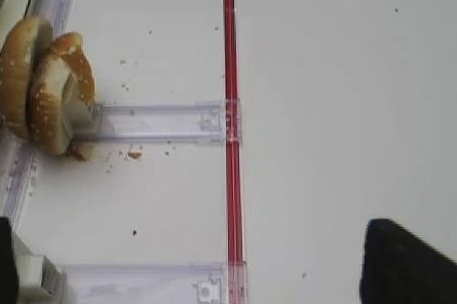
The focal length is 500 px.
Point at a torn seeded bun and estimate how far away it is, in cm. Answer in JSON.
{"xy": [26, 45], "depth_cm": 34.5}
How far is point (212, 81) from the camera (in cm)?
43.3
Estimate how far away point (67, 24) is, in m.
0.485
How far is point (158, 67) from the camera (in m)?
0.446
